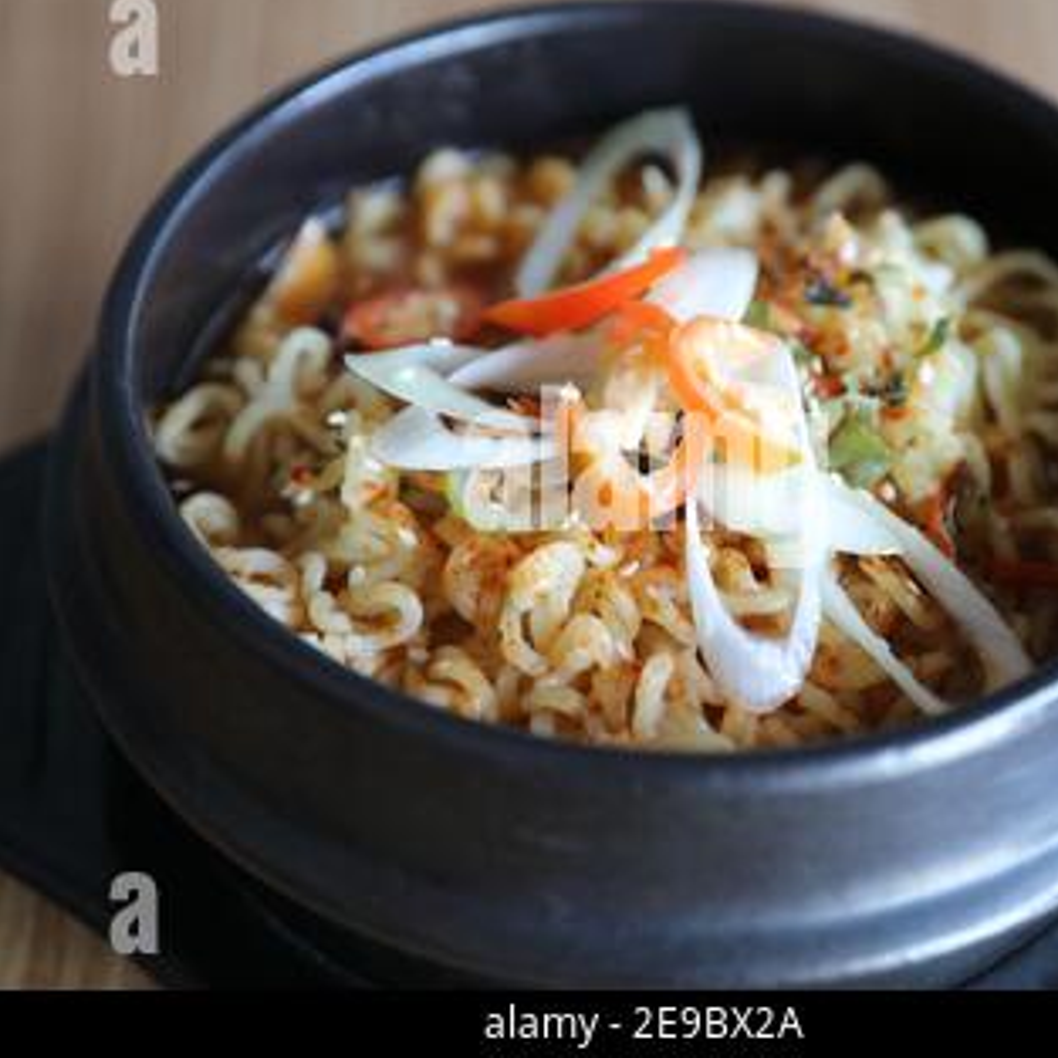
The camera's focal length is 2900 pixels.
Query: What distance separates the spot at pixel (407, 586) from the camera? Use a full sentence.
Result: From the lens, the spot at pixel (407, 586) is about 0.416 meters away.
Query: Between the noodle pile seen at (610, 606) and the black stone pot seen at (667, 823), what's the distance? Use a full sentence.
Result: The distance from the noodle pile seen at (610, 606) to the black stone pot seen at (667, 823) is 0.051 meters.
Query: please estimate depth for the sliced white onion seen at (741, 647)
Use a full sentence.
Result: The sliced white onion seen at (741, 647) lies at roughly 0.398 meters from the camera.
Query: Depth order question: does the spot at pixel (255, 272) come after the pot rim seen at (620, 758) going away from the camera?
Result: Yes.
